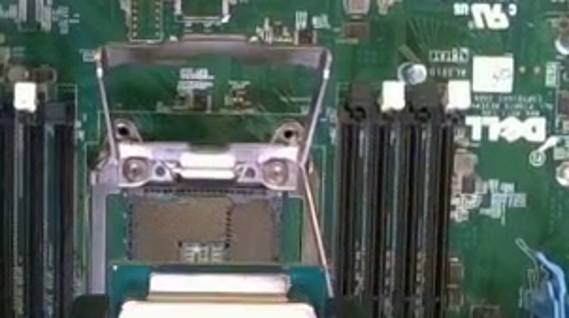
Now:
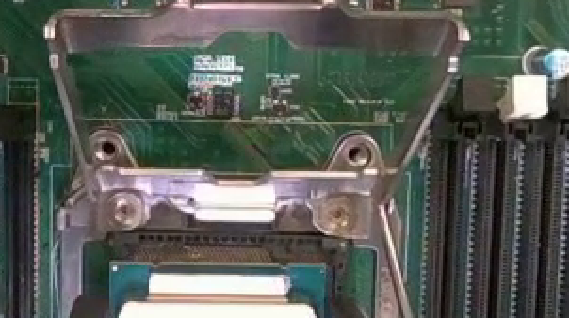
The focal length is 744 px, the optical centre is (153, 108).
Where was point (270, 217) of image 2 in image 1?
[231, 175]
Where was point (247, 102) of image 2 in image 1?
[216, 100]
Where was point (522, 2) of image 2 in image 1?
[397, 34]
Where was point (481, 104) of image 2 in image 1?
[364, 100]
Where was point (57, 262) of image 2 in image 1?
[89, 208]
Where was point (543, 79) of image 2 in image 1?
[401, 85]
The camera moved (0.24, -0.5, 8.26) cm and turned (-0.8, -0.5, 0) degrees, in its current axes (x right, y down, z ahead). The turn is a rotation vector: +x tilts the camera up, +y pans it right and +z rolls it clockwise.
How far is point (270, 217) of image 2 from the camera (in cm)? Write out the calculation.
Match in image 1: (231, 175)
Lens distortion: small
Without the rotation = (231, 175) rotated by (0.8, 0.5, 0) degrees = (237, 165)
Parallax in y = 165 - 217 = -52 px
Pixels from centre = 165 - 108 = 57 px
Depth = (focal length * move down - pixels from centre * move ahead) / parallax = (744 * (-0.5) - 57 * 8.26) / (-52) = (-372 - 470.82) / (-52) = -842.82 / (-52) = 16.2 cm
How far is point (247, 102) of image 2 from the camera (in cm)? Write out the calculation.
Match in image 1: (216, 100)
Lens distortion: small
Without the rotation = (216, 100) rotated by (0.8, 0.5, 0) degrees = (223, 90)
Parallax in x = 223 - 247 = -24 px
Pixels from centre = 223 - 153 = 70 px
Depth = (focal length * move right - pixels from centre * move ahead) / parallax = (744 * 0.24 - 70 * 8.26) / (-24) = (178.56 - 578.2) / (-24) = -399.64 / (-24) = 16.7 cm
